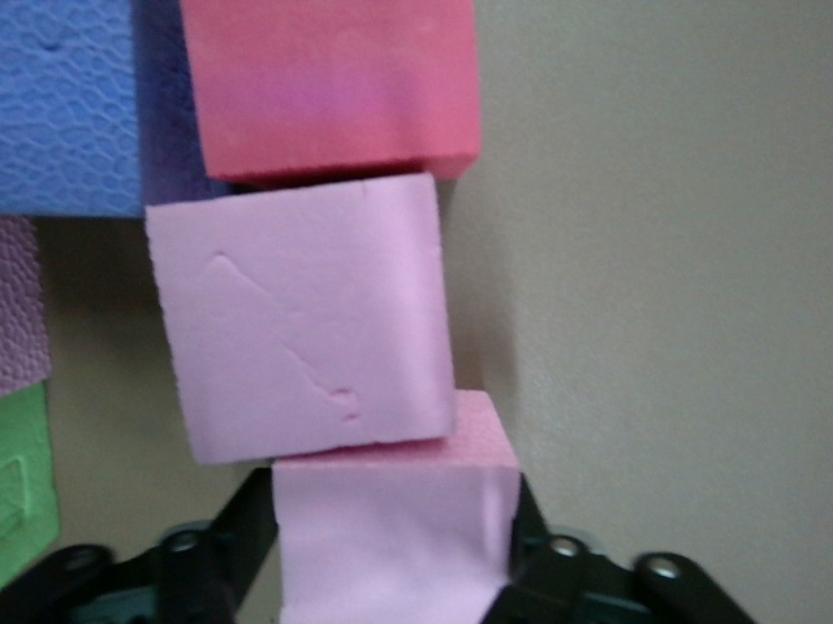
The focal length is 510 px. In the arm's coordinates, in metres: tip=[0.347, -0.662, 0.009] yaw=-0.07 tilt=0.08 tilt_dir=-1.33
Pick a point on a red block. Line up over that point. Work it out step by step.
Red block: at (326, 83)
Spot straight below the gripper: (388, 508)
Gap right in the image ≈ -0.008 m
Gap up in the image ≈ 0.119 m
Image right, in the arm's axes = (cos(yaw), sin(yaw)) = (cos(-0.07), sin(-0.07)) = (0.998, -0.070)
Image up, in the arm's axes = (-sin(yaw), cos(yaw)) = (0.070, 0.998)
Move = gap right × image right + gap up × image up = -0.008 × (0.998, -0.070) + 0.119 × (0.070, 0.998) = (0.000, 0.119) m
Target = tip + move = (0.347, -0.662) + (0.000, 0.119) = (0.347, -0.543) m
Distance to move = √(0.000² + 0.119²) = 0.119 m
Lined up before moving (within 0.02 m)? 0.119 ≥ 0.02, so no
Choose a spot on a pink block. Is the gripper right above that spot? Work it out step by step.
Pink block: at (391, 533)
Spot straight below the gripper: (388, 508)
Gap right in the image ≈ 0.002 m
Gap up in the image ≈ 0.013 m, after correcting for the viewing angle (in raw pixels, the point is below the landing spot)
Image right, in the arm's axes = (cos(yaw), sin(yaw)) = (cos(-0.07), sin(-0.07)) = (0.998, -0.070)
Image up, in the arm's axes = (-sin(yaw), cos(yaw)) = (0.070, 0.998)
Move = gap right × image right + gap up × image up = 0.002 × (0.998, -0.070) + 0.013 × (0.070, 0.998) = (0.003, 0.013) m
Target = tip + move = (0.347, -0.662) + (0.003, 0.013) = (0.350, -0.649) m
Distance to move = √(0.003² + 0.013²) = 0.013 m
Lined up (within 0.02 m)? 0.013 < 0.02, so yes
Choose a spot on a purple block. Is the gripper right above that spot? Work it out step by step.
Purple block: at (18, 306)
Spot straight below the gripper: (388, 508)
Gap right in the image ≈ -0.114 m
Gap up in the image ≈ 0.067 m
Image right, in the arm's axes = (cos(yaw), sin(yaw)) = (cos(-0.07), sin(-0.07)) = (0.998, -0.070)
Image up, in the arm's axes = (-sin(yaw), cos(yaw)) = (0.070, 0.998)
Move = gap right × image right + gap up × image up = -0.114 × (0.998, -0.070) + 0.067 × (0.070, 0.998) = (-0.109, 0.075) m
Target = tip + move = (0.347, -0.662) + (-0.109, 0.075) = (0.238, -0.587) m
Distance to move = √((-0.109)² + 0.075²) = 0.132 m
Lined up (within 0.02 m)? 0.132 ≥ 0.02, so no
